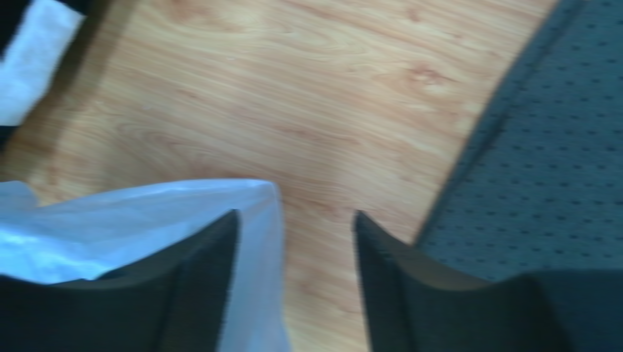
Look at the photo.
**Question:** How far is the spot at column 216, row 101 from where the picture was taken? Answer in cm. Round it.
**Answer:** About 39 centimetres.

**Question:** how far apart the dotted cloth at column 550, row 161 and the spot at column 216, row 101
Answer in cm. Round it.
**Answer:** About 38 centimetres.

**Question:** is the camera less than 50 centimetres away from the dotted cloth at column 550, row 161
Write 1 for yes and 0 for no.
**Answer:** 1

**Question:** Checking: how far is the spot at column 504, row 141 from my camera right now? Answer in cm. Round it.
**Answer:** About 33 centimetres.

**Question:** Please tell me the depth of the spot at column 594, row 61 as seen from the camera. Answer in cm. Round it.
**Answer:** About 32 centimetres.

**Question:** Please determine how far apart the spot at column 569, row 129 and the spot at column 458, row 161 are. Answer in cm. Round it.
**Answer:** About 11 centimetres.

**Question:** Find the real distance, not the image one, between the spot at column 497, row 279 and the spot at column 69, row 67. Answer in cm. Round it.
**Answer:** About 59 centimetres.

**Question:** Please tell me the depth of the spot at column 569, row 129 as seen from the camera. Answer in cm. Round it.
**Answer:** About 33 centimetres.

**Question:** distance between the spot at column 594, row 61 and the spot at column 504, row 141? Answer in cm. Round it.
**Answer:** About 12 centimetres.

